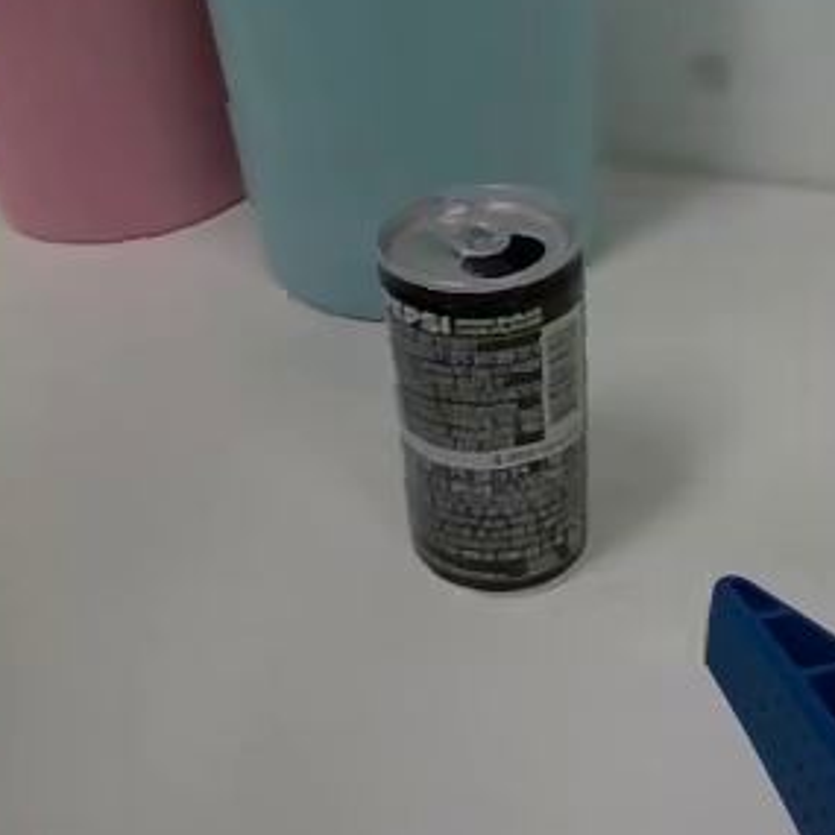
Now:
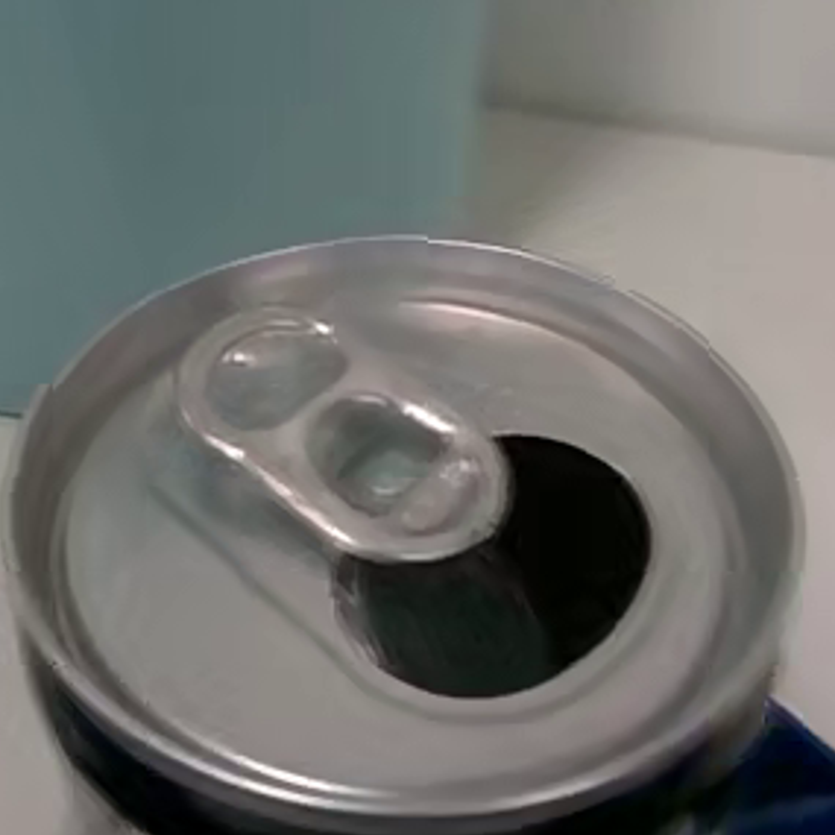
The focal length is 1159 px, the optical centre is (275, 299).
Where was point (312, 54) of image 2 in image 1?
[494, 133]
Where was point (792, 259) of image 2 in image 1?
[793, 251]
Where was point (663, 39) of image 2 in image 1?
[737, 122]
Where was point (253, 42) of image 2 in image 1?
[466, 127]
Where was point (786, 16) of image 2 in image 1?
[809, 108]
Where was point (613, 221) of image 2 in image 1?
[691, 229]
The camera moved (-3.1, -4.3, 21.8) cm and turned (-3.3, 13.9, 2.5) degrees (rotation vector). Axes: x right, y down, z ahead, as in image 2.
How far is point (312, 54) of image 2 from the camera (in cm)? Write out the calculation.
In image 1: (494, 133)
Lens distortion: small
Without the rotation = (494, 133) rotated by (3.3, -13.9, -2.5) degrees = (202, 64)
Parallax in x = 202 - 312 = -110 px
Pixels from centre = 202 - 275 = -73 px
Depth = (focal length * move right - pixels from centre * move ahead) / parallax = (1159 * (-3.1) - (-73) * 21.8) / (-110) = (-3592.9 - (-1591.4)) / (-110) = -2001.5 / (-110) = 18.2 cm
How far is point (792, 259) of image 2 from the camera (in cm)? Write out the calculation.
In image 1: (793, 251)
Lens distortion: small
Without the rotation = (793, 251) rotated by (3.3, -13.9, -2.5) degrees = (481, 174)
Parallax in x = 481 - 792 = -311 px
Pixels from centre = 481 - 275 = 206 px
Depth = (focal length * move right - pixels from centre * move ahead) / parallax = (1159 * (-3.1) - 206 * 21.8) / (-311) = (-3592.9 - 4490.8) / (-311) = -8083.7 / (-311) = 26.0 cm
